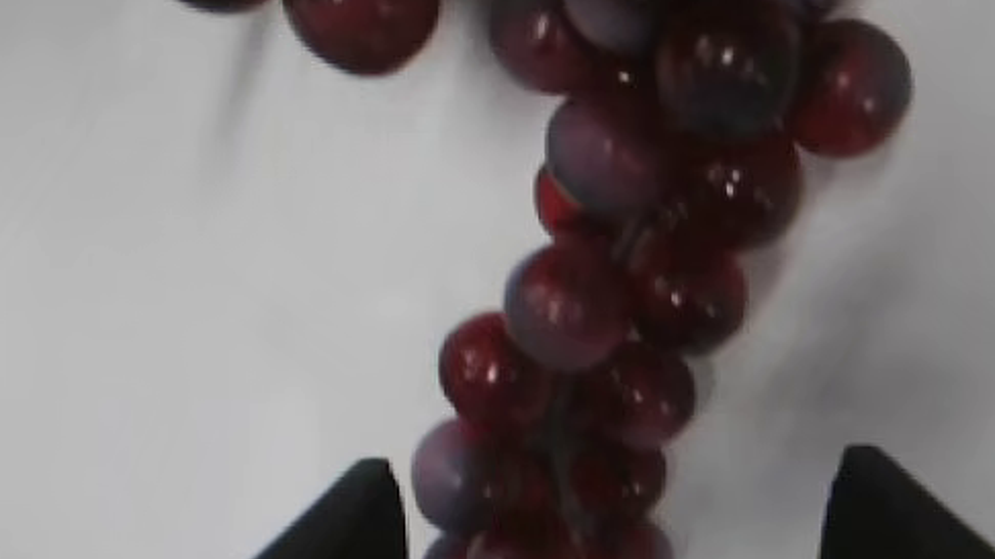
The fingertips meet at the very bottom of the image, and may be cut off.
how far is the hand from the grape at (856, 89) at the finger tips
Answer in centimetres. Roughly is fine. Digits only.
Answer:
6
